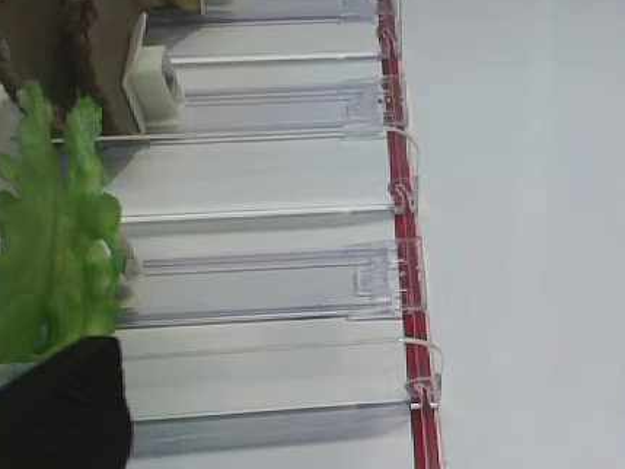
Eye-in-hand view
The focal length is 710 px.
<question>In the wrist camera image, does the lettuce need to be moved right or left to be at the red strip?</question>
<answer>right</answer>
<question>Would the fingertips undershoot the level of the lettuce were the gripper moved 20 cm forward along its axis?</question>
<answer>No.</answer>
